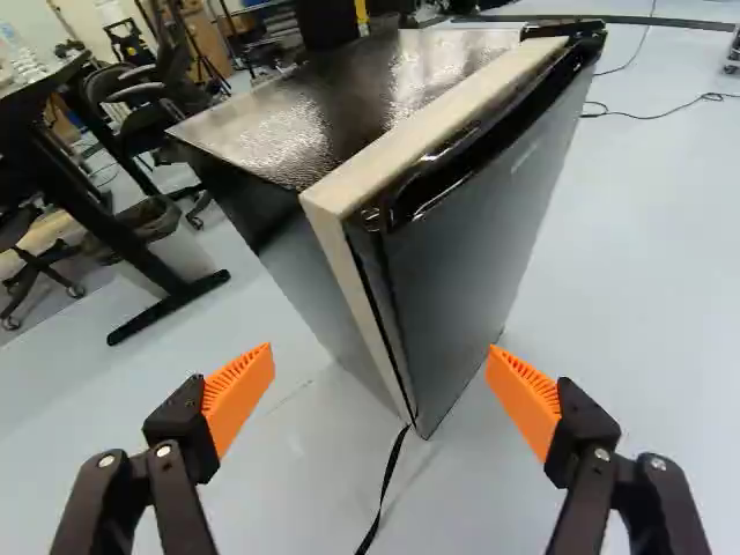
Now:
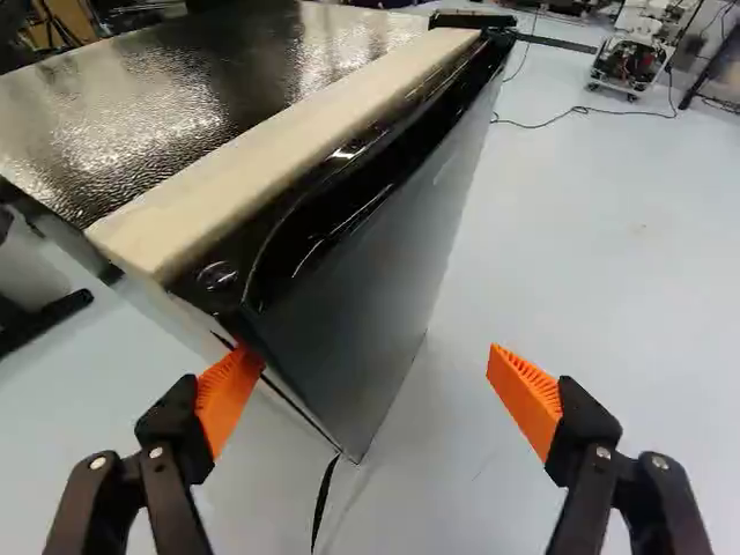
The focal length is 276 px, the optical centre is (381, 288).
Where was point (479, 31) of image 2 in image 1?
[567, 38]
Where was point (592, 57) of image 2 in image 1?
[730, 35]
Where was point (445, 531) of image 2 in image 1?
[508, 522]
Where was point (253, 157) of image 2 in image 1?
[386, 152]
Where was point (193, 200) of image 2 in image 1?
[354, 178]
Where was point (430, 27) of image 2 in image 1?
[521, 39]
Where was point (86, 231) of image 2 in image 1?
[300, 195]
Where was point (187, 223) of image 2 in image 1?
[353, 189]
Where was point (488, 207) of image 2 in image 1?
[586, 207]
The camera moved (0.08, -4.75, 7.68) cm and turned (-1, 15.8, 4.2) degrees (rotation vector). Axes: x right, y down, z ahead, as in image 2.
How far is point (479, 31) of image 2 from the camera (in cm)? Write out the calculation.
In image 1: (567, 38)
Lens distortion: too large to triangulate
Depth by eye ≈ 31.2 cm
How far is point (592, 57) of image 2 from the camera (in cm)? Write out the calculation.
In image 1: (730, 35)
Lens distortion: too large to triangulate
Depth by eye ≈ 293.1 cm
